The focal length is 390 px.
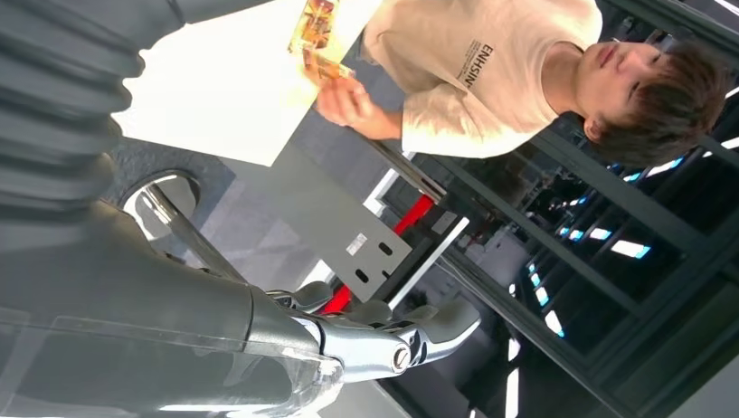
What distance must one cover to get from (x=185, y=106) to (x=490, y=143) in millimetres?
640

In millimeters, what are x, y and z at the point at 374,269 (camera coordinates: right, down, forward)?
(15, 160, 1035)

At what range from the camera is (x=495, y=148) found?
0.897 metres

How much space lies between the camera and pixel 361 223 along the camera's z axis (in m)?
1.102

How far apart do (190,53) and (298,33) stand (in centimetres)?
16.9

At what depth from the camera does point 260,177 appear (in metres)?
1.302

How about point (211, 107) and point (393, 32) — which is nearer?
point (211, 107)

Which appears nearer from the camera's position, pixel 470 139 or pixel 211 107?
pixel 211 107

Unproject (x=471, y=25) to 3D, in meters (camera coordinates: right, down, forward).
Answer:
(0.228, -0.408, 0.866)

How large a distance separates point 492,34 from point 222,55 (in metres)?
0.607

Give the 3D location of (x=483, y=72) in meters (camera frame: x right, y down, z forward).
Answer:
(0.253, -0.302, 0.864)

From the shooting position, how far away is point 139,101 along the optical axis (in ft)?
1.445

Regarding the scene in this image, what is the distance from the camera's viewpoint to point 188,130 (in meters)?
0.522

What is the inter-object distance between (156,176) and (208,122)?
3.957 ft

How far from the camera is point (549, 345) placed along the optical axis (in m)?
2.801

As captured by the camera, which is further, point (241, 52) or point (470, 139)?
point (470, 139)

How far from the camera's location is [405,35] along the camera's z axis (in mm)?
932

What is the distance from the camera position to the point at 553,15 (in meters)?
0.823

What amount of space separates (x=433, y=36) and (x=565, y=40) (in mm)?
282

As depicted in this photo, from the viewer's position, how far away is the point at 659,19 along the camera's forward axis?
2969mm

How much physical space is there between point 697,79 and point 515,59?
32.4 cm
